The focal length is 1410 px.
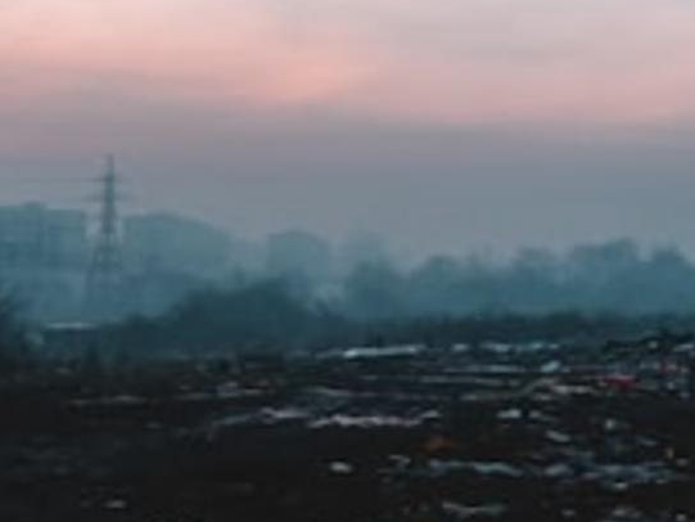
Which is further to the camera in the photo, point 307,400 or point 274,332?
point 274,332

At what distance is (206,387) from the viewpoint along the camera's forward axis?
27.4 meters

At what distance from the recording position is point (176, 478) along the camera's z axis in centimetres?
1263

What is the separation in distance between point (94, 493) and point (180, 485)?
0.80 meters

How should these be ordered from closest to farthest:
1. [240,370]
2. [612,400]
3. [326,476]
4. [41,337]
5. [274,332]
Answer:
[326,476]
[612,400]
[240,370]
[41,337]
[274,332]

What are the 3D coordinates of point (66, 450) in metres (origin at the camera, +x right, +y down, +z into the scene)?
(-3.10, 2.09, 15.35)

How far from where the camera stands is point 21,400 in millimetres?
22599

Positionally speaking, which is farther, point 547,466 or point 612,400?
point 612,400

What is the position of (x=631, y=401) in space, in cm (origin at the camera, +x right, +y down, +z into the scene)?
(440, 219, 2226)

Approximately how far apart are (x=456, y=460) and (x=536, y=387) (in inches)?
504

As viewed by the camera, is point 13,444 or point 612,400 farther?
point 612,400

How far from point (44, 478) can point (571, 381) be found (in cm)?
1724

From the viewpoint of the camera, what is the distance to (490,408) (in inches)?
846

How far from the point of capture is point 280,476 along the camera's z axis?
41.5 feet

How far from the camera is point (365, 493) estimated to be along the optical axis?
449 inches

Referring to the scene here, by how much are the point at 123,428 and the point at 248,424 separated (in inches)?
69.5

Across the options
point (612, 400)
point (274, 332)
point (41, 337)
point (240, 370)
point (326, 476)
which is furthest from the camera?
point (274, 332)

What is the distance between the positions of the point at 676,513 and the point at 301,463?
4.50m

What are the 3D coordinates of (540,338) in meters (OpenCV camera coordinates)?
(6.49, 2.64, 48.29)

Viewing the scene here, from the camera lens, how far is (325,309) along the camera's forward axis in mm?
67013

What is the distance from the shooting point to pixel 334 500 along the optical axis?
35.7 ft

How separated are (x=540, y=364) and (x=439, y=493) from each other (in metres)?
24.7

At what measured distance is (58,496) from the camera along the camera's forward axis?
1140 cm
